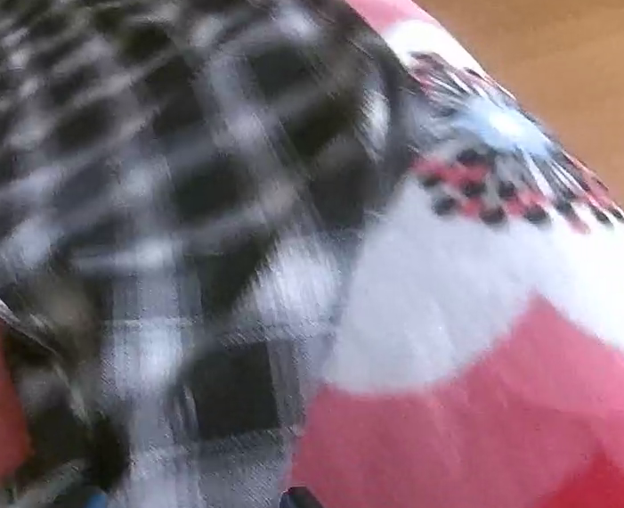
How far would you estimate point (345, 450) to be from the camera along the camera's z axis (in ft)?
0.70

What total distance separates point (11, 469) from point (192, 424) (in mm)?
91

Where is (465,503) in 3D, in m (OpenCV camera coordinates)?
(0.051, 0.076, 0.195)

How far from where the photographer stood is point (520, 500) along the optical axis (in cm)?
19.2

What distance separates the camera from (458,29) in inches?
53.40

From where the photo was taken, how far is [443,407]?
217 millimetres

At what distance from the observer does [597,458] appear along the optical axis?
19.5cm

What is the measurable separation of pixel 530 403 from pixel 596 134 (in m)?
0.97

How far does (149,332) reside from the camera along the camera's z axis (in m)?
0.27

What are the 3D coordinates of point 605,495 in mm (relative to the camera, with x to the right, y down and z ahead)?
(97, 71, 187)

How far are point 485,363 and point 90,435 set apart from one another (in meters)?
0.15

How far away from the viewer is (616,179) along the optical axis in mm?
975

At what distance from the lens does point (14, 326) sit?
295 millimetres

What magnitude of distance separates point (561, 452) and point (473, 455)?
3.0 cm
